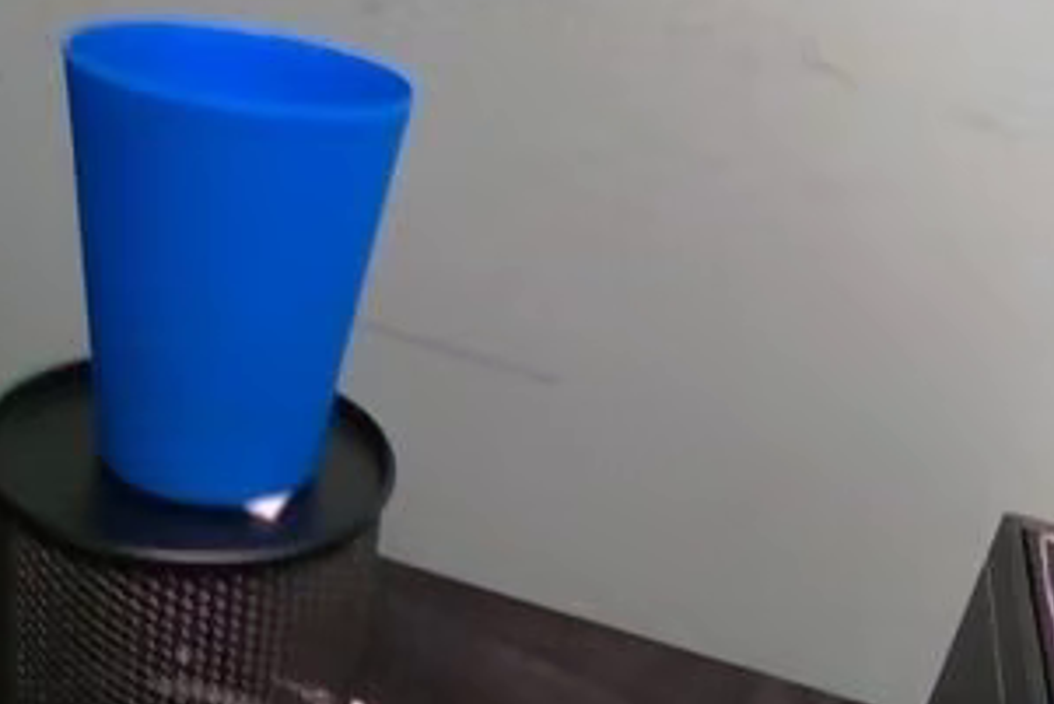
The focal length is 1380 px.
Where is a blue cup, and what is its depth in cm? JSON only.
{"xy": [232, 148], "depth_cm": 22.6}
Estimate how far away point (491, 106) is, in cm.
64.4
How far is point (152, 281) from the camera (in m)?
0.24
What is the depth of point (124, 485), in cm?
26.8
